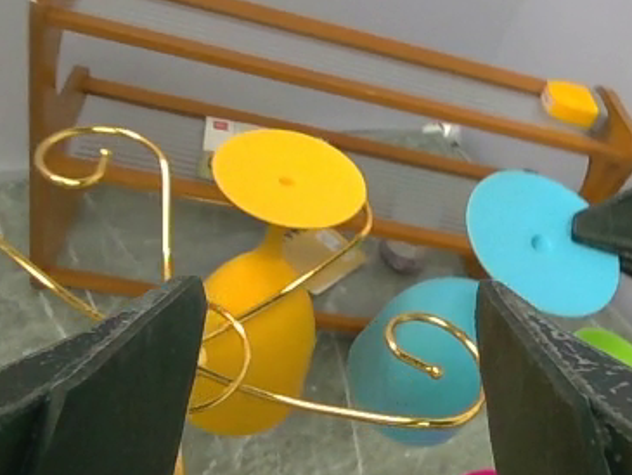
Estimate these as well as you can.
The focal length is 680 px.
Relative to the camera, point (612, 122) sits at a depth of 0.575 m.
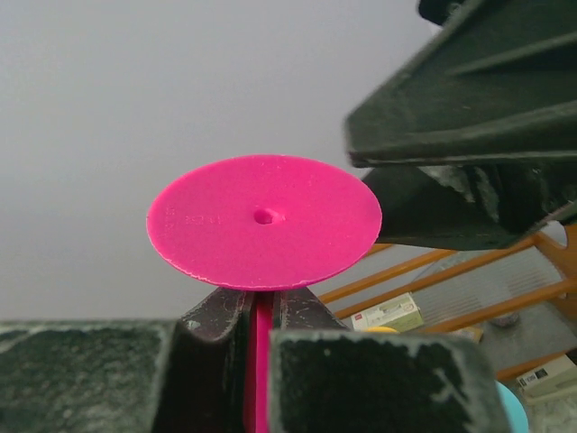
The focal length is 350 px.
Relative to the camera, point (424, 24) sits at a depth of 0.816 m.
